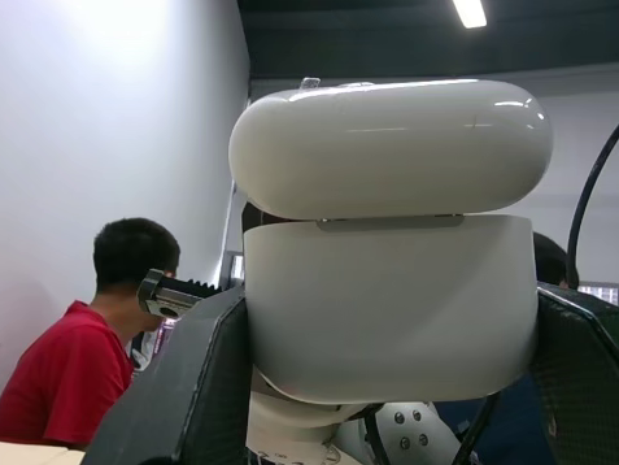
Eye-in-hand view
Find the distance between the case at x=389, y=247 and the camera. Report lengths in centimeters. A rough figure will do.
9 centimeters
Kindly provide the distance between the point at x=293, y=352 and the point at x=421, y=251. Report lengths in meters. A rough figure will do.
0.03 meters
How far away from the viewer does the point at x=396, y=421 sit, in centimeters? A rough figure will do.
25 centimeters
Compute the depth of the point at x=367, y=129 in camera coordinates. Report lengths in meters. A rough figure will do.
0.08 meters
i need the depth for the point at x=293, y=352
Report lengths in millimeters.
88 millimeters
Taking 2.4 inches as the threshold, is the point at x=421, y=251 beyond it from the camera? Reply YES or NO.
YES
